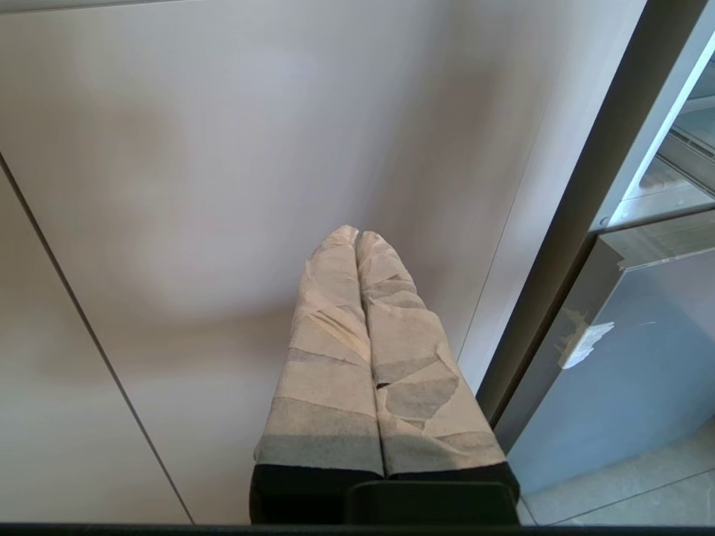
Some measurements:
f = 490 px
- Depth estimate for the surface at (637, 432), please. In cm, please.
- Approximately 107.6 centimetres.
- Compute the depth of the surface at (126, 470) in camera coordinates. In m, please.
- Approximately 0.658 metres.
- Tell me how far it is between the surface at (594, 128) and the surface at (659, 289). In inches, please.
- Approximately 8.9 inches.
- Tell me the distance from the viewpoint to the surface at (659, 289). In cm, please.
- Approximately 63.0 centimetres.
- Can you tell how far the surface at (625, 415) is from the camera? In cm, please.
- Approximately 95.8 centimetres.
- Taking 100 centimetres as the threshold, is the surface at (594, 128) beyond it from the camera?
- No.
